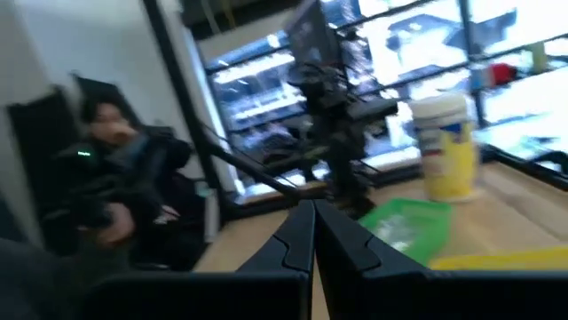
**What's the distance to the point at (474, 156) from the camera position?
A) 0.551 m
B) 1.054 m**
A

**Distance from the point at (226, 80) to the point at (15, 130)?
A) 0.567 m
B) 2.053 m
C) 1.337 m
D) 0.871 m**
B

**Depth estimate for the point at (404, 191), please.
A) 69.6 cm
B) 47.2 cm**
A

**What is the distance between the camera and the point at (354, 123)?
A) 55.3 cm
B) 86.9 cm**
A

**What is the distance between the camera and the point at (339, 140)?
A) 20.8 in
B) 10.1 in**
A

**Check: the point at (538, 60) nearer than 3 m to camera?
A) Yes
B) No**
A

